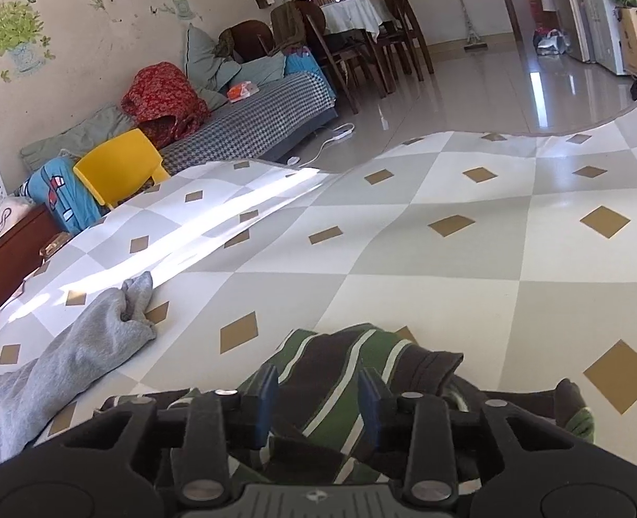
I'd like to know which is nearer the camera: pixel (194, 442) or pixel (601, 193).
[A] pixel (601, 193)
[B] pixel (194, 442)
B

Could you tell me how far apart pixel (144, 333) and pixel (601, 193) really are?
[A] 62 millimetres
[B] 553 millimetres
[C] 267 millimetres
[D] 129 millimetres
B

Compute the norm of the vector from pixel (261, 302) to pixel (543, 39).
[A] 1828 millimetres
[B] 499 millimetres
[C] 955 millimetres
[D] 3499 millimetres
D

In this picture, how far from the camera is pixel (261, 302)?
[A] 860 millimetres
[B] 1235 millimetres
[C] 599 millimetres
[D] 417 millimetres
D

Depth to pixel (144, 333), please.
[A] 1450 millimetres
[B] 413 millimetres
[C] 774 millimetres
B

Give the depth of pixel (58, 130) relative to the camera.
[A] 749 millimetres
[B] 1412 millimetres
B

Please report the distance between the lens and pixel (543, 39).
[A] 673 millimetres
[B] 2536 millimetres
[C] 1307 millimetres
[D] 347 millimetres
B

